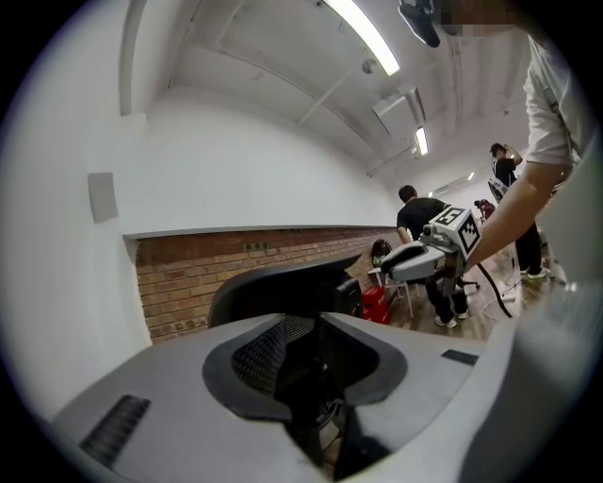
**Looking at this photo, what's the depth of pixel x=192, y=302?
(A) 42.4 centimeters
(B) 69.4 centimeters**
(B)

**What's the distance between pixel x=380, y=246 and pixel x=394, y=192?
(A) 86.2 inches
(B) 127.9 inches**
(B)

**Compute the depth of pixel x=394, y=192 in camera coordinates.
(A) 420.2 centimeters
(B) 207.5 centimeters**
(A)

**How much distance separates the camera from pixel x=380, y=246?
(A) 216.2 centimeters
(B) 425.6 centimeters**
(A)

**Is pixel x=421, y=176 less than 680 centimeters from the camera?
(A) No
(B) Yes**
(B)

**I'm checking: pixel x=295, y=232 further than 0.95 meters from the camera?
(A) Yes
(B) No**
(A)

